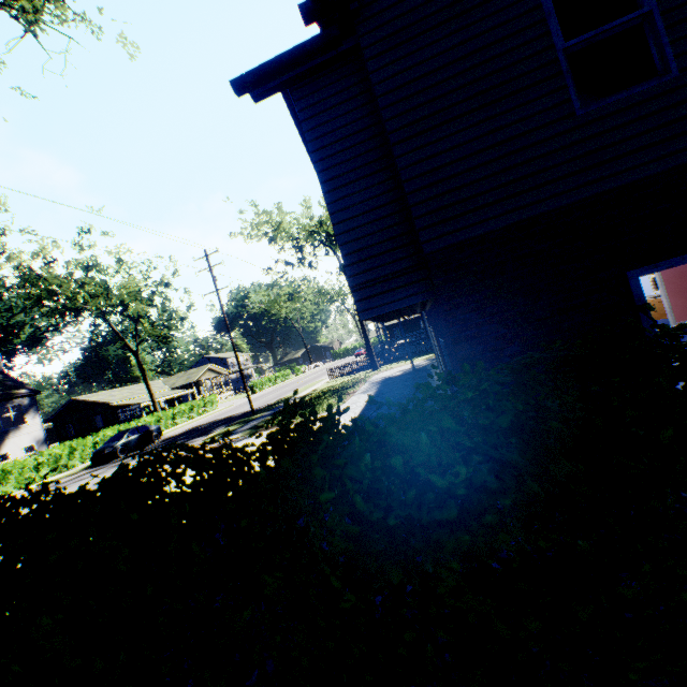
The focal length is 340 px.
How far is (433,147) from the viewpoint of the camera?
438cm

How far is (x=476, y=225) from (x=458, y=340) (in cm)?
146

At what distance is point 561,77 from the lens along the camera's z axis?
4035 mm

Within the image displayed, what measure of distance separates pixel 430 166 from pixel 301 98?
248 centimetres

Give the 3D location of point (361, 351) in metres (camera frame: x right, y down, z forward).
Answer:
(3.60, 1.64, 69.88)

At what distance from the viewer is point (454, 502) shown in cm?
130

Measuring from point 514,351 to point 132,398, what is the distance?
52.9 meters

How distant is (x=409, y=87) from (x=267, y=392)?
43481 millimetres

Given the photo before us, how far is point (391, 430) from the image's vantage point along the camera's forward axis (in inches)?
66.1

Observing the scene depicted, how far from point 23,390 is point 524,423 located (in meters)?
43.1

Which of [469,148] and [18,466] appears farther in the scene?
[18,466]

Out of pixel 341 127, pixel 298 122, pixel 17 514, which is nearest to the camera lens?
pixel 17 514

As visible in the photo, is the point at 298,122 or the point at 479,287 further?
the point at 298,122

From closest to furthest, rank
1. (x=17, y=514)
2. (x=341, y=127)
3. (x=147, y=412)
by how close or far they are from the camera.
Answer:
1. (x=17, y=514)
2. (x=341, y=127)
3. (x=147, y=412)

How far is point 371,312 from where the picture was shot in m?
5.20

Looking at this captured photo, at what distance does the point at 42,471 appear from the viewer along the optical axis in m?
22.0

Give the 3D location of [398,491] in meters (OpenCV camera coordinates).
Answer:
(0.22, 0.58, 1.36)

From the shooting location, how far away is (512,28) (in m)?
4.12

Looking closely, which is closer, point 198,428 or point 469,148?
point 469,148

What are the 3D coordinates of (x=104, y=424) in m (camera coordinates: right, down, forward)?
(-31.42, 10.66, 45.19)

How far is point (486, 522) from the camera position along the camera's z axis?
114 cm

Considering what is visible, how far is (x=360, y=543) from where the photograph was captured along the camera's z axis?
52.9 inches

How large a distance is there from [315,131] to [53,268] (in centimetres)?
4089
